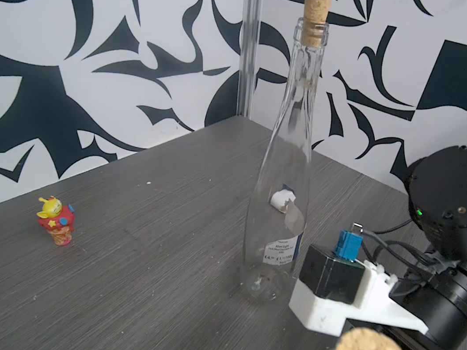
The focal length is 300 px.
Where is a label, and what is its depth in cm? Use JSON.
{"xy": [280, 252], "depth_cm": 34.6}
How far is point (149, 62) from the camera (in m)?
0.631
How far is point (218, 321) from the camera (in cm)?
38.6
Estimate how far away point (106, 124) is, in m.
0.604
